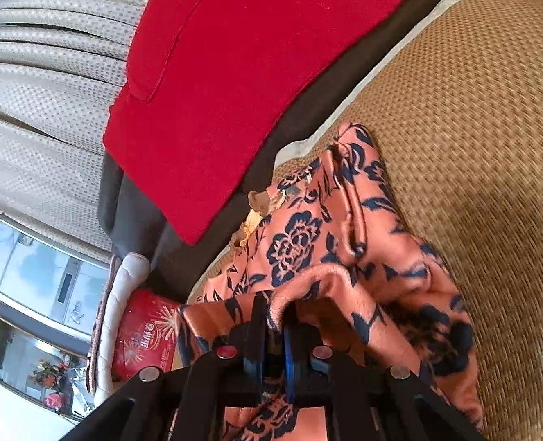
Find the distance between the surface at [143, 276] and the camera. Roughly is fine. Spell it out.
seventy-four centimetres
What depth would a depth sensor at the camera report for the surface at [202, 77]? Roughly is fine. Spell it out.
forty-four centimetres
The surface at [245, 201] vs the surface at [182, 252], which is nearer the lens?
the surface at [245, 201]
Give me the difference in range between the surface at [135, 322] and the surface at [213, 33], the first being farther. Roughly is fine. Spell it out.
twenty-eight centimetres
The surface at [252, 52] is how far from the camera? Roughly is fine. Spell it out.
thirty-eight centimetres
Find the distance between the surface at [182, 252] and the surface at [213, 33]. Roughly is fine. Spell it out.
fifty-eight centimetres
